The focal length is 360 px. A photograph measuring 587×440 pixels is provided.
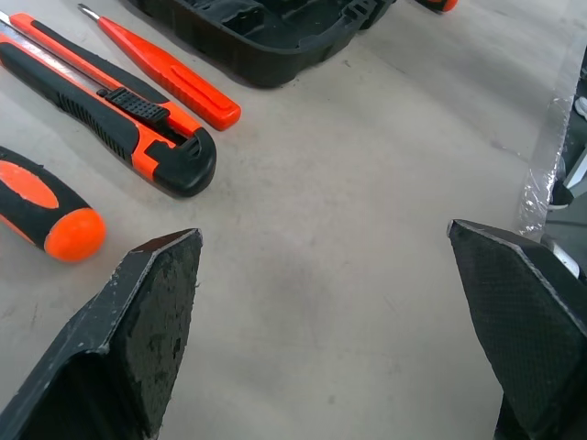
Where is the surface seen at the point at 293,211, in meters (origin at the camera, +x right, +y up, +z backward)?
(0.000, 0.004, -0.162)

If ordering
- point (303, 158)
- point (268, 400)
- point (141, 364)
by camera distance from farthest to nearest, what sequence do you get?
point (303, 158)
point (268, 400)
point (141, 364)

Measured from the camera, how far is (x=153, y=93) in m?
0.171

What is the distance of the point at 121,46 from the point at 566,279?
0.216 meters

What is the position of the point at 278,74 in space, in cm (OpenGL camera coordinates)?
(-0.9, 8.1, -20.0)

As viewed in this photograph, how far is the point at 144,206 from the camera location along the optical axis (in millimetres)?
146

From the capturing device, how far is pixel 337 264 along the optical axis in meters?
0.154

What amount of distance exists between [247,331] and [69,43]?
0.161m

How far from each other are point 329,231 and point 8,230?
12.3 cm

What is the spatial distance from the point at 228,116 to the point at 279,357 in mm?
116

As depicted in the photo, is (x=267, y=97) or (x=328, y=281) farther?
(x=267, y=97)

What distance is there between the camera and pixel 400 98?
23.2 cm

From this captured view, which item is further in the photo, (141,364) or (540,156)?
(540,156)

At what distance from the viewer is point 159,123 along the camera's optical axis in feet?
0.530

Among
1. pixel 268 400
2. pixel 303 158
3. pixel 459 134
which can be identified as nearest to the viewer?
pixel 268 400

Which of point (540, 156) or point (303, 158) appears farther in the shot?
point (540, 156)

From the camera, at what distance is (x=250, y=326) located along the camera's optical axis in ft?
0.428

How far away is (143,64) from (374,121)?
13.0 centimetres

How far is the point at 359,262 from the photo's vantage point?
6.20 inches

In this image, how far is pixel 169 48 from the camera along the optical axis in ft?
0.661

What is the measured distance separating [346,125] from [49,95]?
0.146 meters

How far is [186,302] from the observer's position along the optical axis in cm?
8.8

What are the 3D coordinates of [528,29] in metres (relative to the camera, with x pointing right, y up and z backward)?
(0.250, 0.204, -0.381)
